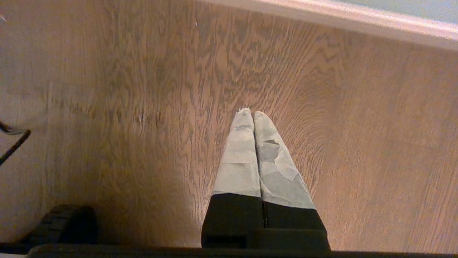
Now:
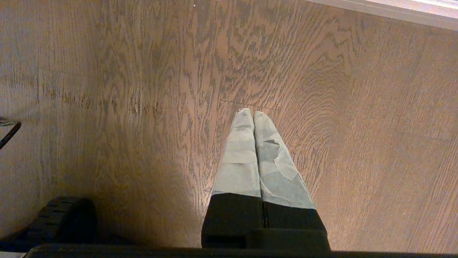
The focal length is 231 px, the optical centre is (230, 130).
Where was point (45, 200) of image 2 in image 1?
[47, 209]
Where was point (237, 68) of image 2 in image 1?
[236, 80]
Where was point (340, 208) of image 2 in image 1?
[337, 215]
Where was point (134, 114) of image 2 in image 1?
[137, 123]
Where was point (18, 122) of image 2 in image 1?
[26, 132]
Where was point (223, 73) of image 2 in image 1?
[222, 85]
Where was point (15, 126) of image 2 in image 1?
[23, 136]
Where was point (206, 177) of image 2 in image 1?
[206, 185]
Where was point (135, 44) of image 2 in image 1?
[140, 58]
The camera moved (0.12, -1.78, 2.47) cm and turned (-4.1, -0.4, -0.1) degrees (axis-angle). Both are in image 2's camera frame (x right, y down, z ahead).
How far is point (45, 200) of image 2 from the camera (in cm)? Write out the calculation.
In image 1: (47, 209)
Lens distortion: small
Without the rotation = (47, 209) rotated by (4.1, 0.4, 0.1) degrees = (53, 190)
Shift in y = 190 - 200 = -10 px
Pixels from centre = 190 - 130 = 60 px
Depth = (focal length * move down - pixels from centre * move ahead) / shift = (231 * (-1.78) - 60 * 2.47) / (-10) = (-411.18 - 148.2) / (-10) = -559.38 / (-10) = 55.9 cm
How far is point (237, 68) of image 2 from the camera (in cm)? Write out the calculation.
In image 1: (236, 80)
Lens distortion: small
Without the rotation = (236, 80) rotated by (4.1, 0.4, 0.1) degrees = (238, 62)
Shift in y = 62 - 68 = -6 px, too small to triangulate
Estimated depth ~ 47.0 cm
